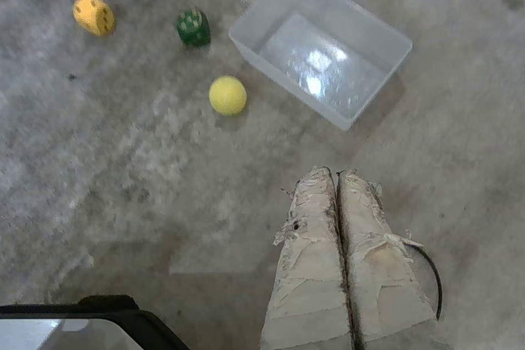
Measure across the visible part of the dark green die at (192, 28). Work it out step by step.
True size ≈ 5.5 cm
Edge pixels: (178, 32), (208, 24)
Apparent size = √((208 − 178)² + (32 − 24)²) = 31 px
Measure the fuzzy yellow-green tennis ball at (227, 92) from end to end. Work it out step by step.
True size ≈ 6.6 cm
Edge pixels: (227, 75), (227, 115)
Apparent size = 115 − 75 = 40 px
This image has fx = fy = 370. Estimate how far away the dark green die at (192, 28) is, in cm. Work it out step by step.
Distance from the camera = focal length × true size / apparent size = 370 × 5.5 / 31 = 65.6 cm
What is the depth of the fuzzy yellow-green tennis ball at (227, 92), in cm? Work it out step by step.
Distance from the camera = focal length × true size / apparent size = 370 × 6.6 / 40 = 61.0 cm
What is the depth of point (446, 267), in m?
0.608
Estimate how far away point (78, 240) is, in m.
0.639
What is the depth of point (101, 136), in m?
0.670
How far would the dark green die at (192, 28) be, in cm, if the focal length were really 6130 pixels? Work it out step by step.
Distance from the camera = focal length × true size / apparent size = 6130 × 5.5 / 31 = 1087.6 cm
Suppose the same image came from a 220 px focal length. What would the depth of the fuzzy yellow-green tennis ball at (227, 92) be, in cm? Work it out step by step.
Distance from the camera = focal length × true size / apparent size = 220 × 6.6 / 40 = 36.3 cm
